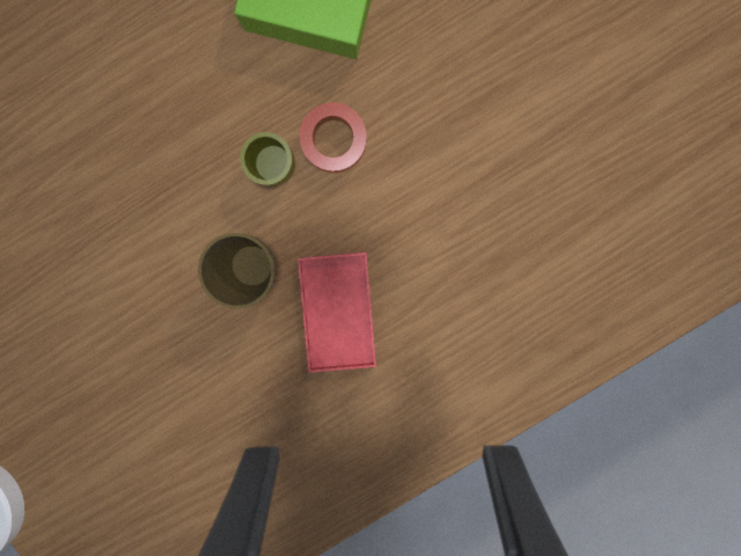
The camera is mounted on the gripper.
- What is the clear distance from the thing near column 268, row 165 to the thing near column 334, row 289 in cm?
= 6.0
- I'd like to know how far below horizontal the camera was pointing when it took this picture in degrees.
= 85
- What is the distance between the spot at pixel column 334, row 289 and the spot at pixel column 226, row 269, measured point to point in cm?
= 8.8
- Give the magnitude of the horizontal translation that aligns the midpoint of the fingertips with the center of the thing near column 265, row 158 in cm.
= 13.7
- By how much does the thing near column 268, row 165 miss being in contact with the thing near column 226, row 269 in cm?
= 3.9
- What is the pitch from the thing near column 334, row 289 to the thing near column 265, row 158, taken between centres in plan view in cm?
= 13.2
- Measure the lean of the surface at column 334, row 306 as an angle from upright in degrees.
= 90
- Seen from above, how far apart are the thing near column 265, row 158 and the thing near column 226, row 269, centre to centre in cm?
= 8.5
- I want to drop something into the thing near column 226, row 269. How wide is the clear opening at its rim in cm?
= 5.0
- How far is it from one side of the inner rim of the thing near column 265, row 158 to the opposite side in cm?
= 3.2
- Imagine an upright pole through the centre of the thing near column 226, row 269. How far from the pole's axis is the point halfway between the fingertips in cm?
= 10.2
